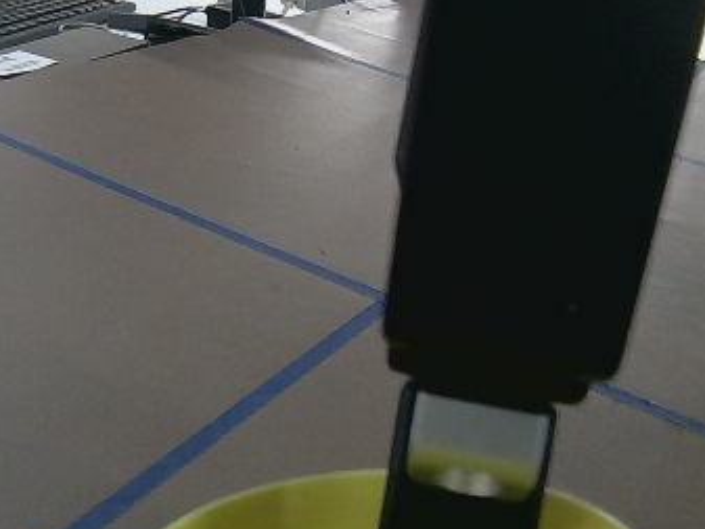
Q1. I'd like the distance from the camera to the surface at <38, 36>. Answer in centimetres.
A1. 114.6

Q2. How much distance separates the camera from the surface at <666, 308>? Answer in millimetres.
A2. 574

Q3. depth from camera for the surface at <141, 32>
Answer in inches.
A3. 44.9

